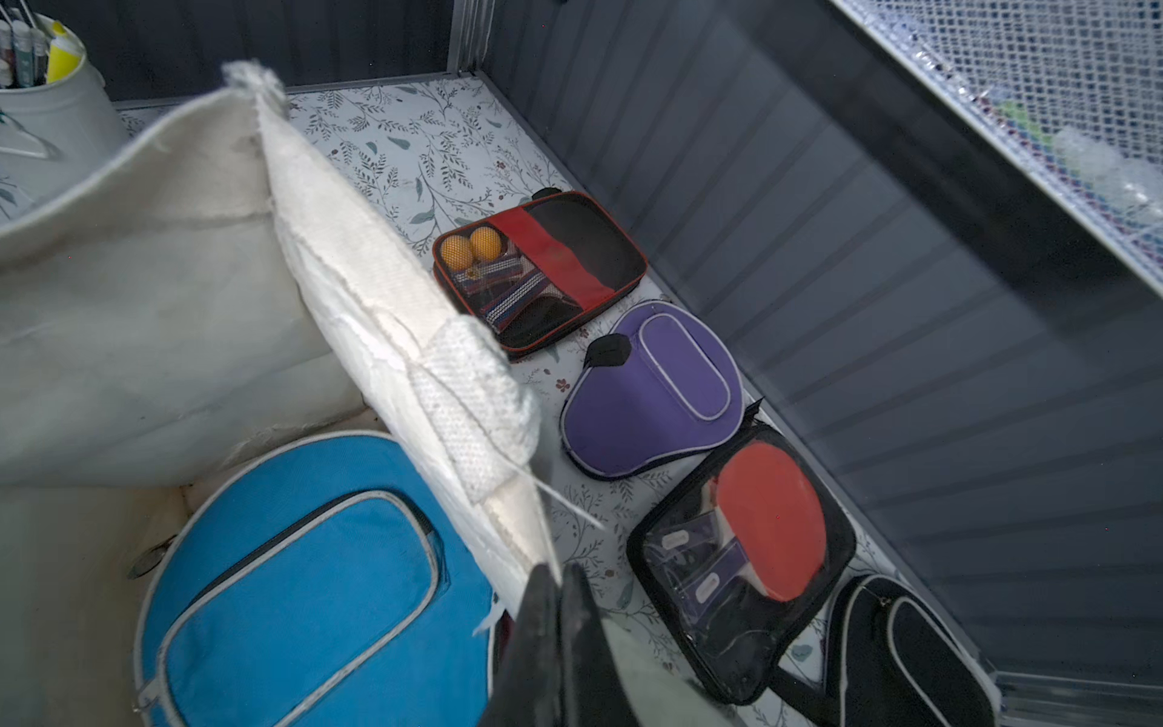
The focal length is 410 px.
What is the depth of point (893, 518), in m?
0.539
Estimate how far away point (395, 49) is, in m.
0.661
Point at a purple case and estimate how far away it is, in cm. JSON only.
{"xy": [656, 397], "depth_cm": 49.6}
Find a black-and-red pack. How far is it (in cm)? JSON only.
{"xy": [539, 266], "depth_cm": 50.6}
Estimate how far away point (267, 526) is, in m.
0.252
